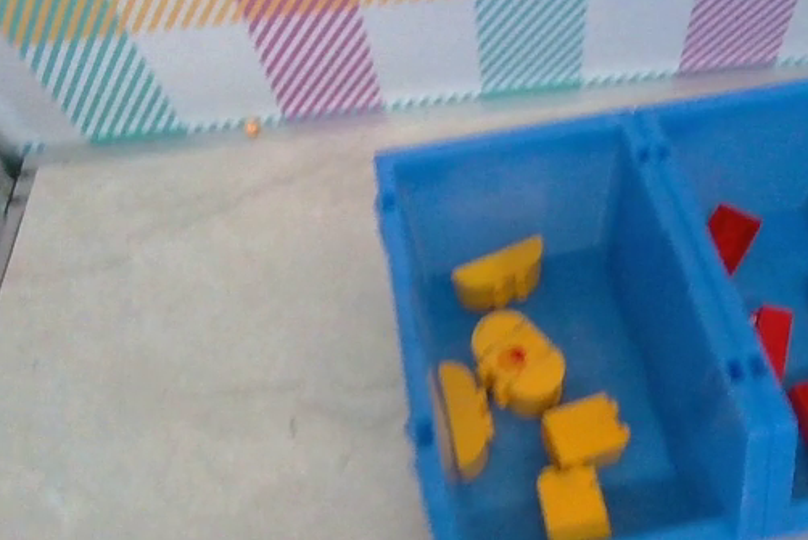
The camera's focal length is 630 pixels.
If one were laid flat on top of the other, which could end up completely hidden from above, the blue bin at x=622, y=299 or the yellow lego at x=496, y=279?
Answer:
the yellow lego
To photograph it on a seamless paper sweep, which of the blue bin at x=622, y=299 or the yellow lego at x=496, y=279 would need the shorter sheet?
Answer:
the yellow lego
